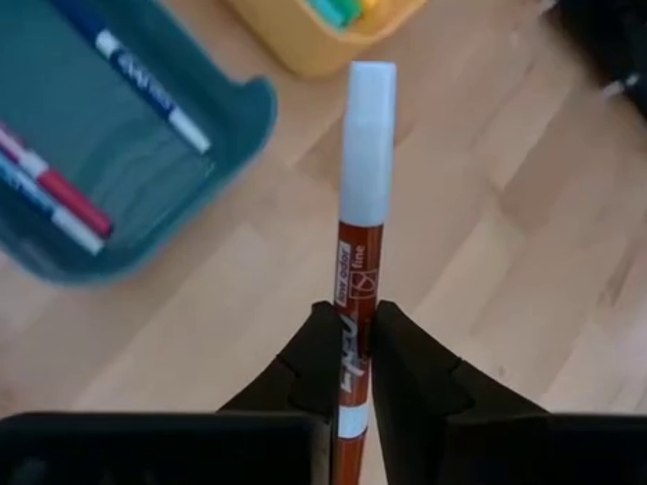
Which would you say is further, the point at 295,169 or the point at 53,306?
the point at 295,169

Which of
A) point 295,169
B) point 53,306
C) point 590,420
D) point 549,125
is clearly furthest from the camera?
point 549,125

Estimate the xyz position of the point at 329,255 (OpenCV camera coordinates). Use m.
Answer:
(0.004, 0.009, 0.315)

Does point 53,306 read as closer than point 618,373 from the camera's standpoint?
Yes

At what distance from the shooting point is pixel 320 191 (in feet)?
1.045

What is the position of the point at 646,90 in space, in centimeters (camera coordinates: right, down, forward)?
(29.7, -14.0, 41.7)

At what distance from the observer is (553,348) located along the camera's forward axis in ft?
1.239

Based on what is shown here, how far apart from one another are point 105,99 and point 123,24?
47mm

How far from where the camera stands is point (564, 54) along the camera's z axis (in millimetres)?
415

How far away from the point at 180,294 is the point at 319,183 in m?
0.121

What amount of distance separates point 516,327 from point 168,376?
269 mm

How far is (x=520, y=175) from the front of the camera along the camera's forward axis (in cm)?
38.3

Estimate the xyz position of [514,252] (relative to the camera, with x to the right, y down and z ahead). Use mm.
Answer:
(158, 9, 374)

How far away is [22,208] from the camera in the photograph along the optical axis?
0.243m

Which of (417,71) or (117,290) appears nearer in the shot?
(117,290)

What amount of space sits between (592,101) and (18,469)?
19.52 inches

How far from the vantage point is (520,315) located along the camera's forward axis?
1.211 feet

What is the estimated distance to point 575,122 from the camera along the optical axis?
0.410 m

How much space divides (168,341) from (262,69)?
19.2 centimetres

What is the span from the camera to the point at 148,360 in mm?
263

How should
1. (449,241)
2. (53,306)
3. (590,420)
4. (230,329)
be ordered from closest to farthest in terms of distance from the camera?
(590,420), (53,306), (230,329), (449,241)

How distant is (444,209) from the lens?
35.4cm

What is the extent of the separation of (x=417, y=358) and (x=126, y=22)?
28.1 centimetres
